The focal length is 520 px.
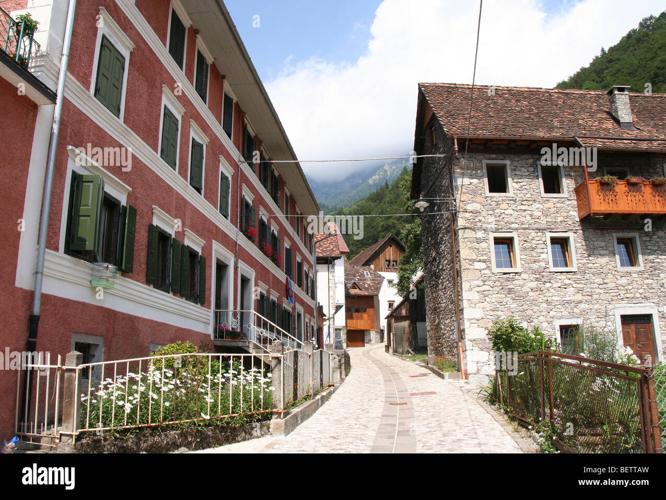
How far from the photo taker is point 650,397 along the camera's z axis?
540 centimetres

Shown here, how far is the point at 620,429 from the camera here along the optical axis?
232 inches

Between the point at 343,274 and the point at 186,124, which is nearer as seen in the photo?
the point at 186,124

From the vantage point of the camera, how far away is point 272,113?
18.4 metres

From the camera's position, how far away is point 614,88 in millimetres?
23084

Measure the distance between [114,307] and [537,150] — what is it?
17243mm

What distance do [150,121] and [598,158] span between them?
17499 mm

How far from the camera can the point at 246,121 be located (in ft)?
62.0

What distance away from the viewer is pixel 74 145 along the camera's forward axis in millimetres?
8566

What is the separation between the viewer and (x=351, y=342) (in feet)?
181

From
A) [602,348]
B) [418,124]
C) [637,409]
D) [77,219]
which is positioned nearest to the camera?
[637,409]

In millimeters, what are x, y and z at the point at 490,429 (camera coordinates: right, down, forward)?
(2900, 3301, 9534)

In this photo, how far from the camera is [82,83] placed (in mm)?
8879

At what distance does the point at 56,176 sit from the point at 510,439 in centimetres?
842

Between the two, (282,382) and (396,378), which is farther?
(396,378)

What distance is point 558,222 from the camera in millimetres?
20132

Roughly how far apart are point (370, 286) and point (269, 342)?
39.0 metres

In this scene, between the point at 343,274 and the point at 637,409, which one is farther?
the point at 343,274

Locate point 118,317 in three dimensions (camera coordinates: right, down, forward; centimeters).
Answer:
(-396, 125, 958)

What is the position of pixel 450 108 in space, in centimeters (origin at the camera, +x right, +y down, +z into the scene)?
(502, -606, 2217)

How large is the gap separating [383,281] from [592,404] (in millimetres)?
51011

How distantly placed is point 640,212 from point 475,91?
30.0ft
